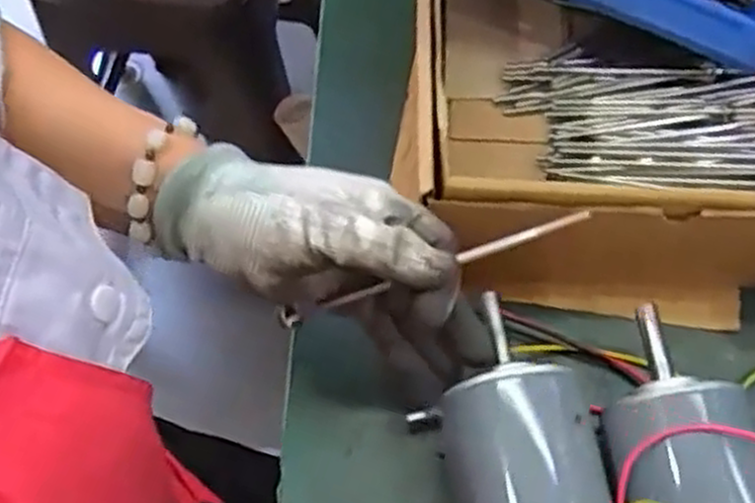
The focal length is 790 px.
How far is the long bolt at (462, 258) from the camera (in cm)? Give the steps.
Edges: (281, 321), (590, 215)
Real span ~ 15.5 cm
Span in pixels = sqrt((590 - 281)**2 + (321 - 215)**2) = 327 px
Distance = focal length * real span / span in pixels = 790 * 15.5 / 327 = 37.4 cm
